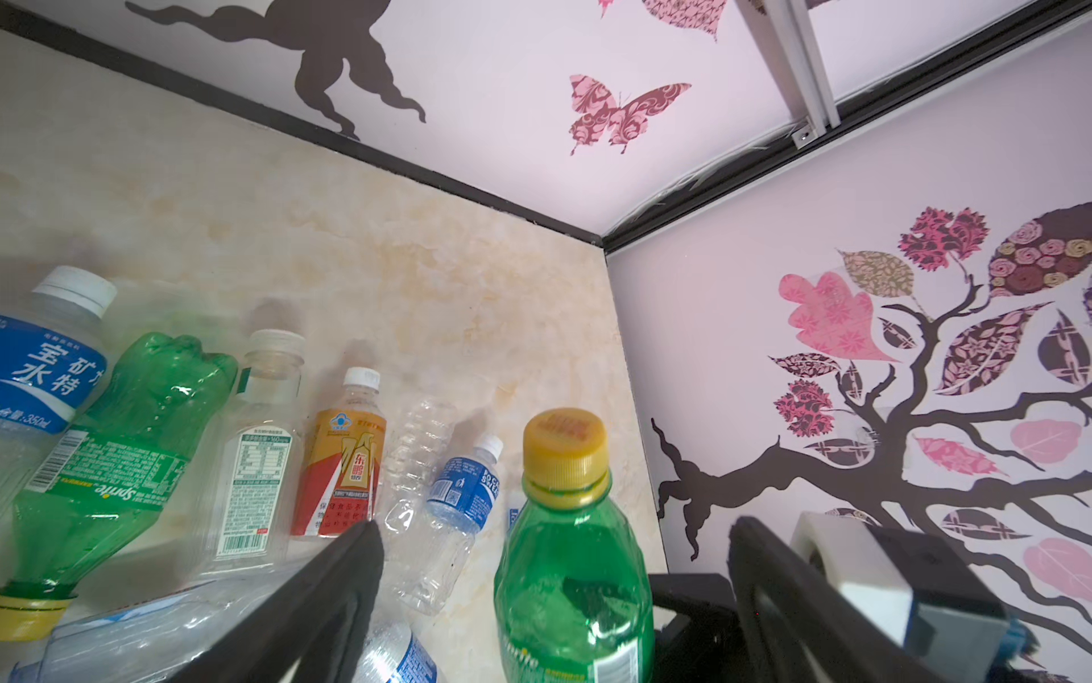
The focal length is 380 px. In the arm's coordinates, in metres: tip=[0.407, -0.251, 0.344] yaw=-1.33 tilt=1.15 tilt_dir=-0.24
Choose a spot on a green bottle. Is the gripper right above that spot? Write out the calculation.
Green bottle: at (573, 562)
Where the gripper would land: (267, 541)
Gap right in the image ≈ 0.034 m
Gap up in the image ≈ -0.006 m
Image right, in the arm's axes = (cos(yaw), sin(yaw)) = (cos(-1.33), sin(-1.33)) = (0.238, -0.971)
Image up, in the arm's axes = (-sin(yaw), cos(yaw)) = (0.971, 0.238)
Move = gap right × image right + gap up × image up = 0.034 × (0.238, -0.971) + (-0.006) × (0.971, 0.238) = (0.002, -0.034) m
New position = tip + move = (0.407, -0.251) + (0.002, -0.034) = (0.409, -0.285) m
Distance to move = √(0.002² + (-0.034)²) = 0.034 m
Lined up (within 0.02 m)? 0.034 ≥ 0.02, so no
